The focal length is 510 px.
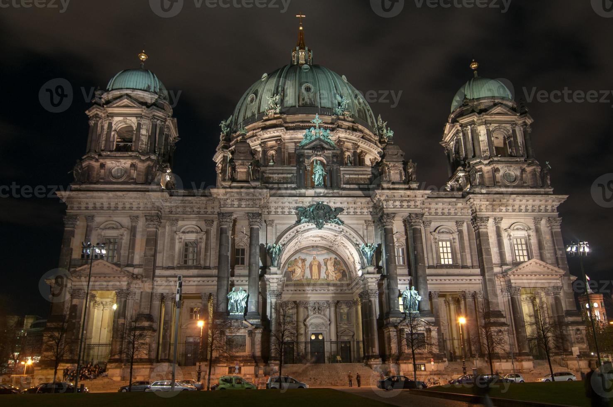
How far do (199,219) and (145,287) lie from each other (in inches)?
311

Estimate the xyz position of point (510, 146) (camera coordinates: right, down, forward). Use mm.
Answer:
(21258, -5947, 53031)

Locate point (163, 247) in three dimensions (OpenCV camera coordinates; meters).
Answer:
(-13.01, 4.00, 46.44)

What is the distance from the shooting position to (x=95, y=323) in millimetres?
46156

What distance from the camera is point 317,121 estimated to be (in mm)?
55594

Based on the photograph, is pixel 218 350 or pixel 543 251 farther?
pixel 543 251

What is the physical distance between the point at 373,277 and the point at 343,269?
7531 mm

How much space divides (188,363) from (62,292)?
1273cm

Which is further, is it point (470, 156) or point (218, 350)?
point (470, 156)

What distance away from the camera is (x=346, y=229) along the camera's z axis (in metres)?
47.9

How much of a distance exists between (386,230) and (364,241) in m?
2.54

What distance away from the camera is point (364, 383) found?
40.0 metres

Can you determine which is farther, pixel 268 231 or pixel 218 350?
pixel 268 231

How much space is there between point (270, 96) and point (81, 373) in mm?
39327

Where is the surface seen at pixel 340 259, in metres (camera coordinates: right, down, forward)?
(3.49, 5.80, 52.50)

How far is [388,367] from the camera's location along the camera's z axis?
41438 mm

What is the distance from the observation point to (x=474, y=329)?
150ft

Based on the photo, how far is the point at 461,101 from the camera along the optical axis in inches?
2228

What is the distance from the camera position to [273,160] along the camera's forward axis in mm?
58906

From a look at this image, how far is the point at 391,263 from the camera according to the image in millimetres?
44906

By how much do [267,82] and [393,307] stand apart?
37141mm
